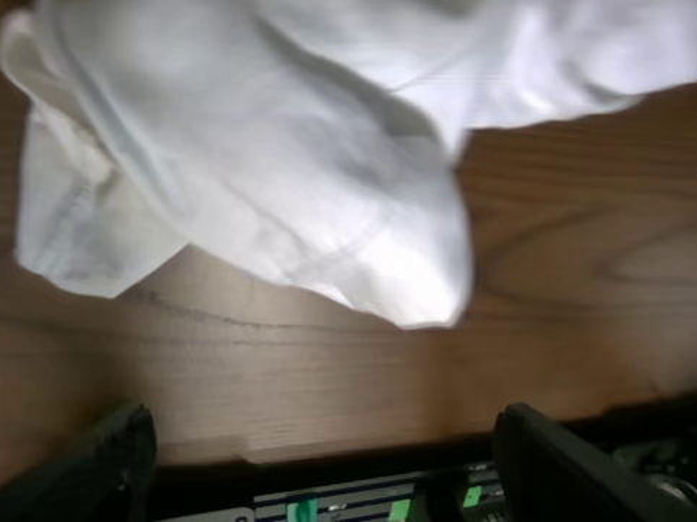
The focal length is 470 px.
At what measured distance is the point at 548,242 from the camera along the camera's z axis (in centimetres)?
31.0

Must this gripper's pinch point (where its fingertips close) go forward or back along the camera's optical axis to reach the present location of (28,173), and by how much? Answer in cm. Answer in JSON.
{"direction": "forward", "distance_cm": 10.9}

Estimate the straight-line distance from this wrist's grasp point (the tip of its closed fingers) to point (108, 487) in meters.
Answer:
0.04

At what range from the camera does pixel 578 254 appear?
322mm

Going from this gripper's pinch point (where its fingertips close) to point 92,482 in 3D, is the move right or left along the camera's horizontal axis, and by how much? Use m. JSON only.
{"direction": "left", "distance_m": 0.035}

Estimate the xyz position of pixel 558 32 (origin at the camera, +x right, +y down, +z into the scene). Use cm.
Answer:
(9.7, -10.6, 22.2)

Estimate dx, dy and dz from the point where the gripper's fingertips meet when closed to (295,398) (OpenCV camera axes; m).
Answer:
(-0.031, 0.059, 0.223)

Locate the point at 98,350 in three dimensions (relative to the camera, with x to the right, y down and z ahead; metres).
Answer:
(-0.143, 0.051, 0.261)

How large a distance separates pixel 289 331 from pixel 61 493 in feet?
0.74

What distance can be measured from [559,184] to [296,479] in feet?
0.89

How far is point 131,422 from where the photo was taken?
0.286ft

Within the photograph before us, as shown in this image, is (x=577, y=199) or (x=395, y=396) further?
(x=395, y=396)

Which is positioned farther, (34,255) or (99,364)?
(99,364)

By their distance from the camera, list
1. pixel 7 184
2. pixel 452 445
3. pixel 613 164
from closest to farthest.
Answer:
pixel 7 184 < pixel 613 164 < pixel 452 445

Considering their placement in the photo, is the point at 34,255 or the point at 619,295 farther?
the point at 619,295

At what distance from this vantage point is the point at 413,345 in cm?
32.3

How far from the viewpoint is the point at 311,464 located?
1.167 feet

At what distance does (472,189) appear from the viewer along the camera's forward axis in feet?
0.90

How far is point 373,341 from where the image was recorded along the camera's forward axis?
0.31 m

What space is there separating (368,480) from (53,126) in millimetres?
307

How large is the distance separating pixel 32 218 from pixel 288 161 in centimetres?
13.4

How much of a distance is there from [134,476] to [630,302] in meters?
0.37

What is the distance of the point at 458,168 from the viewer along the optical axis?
0.871 ft

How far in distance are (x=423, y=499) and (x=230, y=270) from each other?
0.26m

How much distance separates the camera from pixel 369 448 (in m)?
0.36

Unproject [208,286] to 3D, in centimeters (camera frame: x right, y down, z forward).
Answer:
(-7.8, 1.4, 26.0)

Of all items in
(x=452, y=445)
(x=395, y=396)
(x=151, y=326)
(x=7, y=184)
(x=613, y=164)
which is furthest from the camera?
(x=452, y=445)
